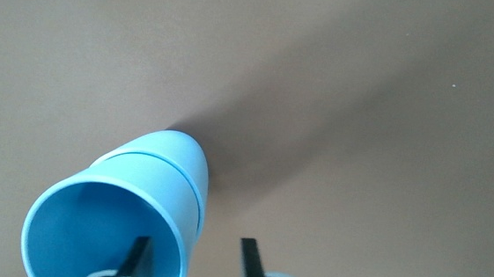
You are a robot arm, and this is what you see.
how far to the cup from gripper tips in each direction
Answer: Looks like 2.3 cm to the left, 3.6 cm up and 0.8 cm back.
